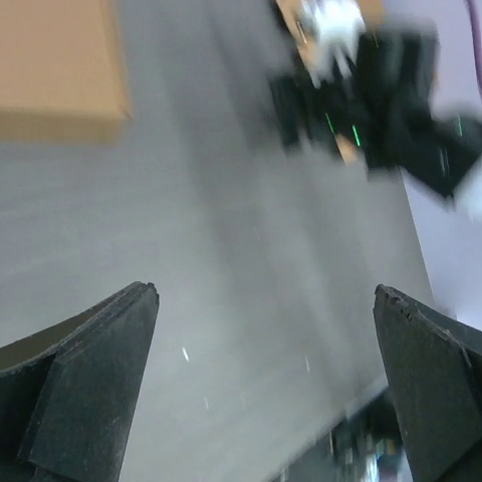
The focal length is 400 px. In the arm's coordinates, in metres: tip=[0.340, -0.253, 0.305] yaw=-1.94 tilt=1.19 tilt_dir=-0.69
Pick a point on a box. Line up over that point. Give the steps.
Box: pixel (38, 72)
Spot straight below the gripper: (76, 309)
Error right in the picture ≈ -0.061 m
Error up in the picture ≈ 0.188 m
Picture right, in the arm's axes = (cos(yaw), sin(yaw)) = (cos(-1.94), sin(-1.94)) = (-0.361, -0.933)
Picture up, in the arm's axes = (-sin(yaw), cos(yaw)) = (0.933, -0.361)
Move = error right · picture right + error up · picture up = -0.061 · (-0.361, -0.933) + 0.188 · (0.933, -0.361) = (0.197, -0.011) m
Target = tip + move = (0.340, -0.253) + (0.197, -0.011) = (0.537, -0.264) m
Distance to move = √(0.197² + (-0.011)²) = 0.197 m
Already lined up (within 0.02 m)? 0.197 ≥ 0.02, so no
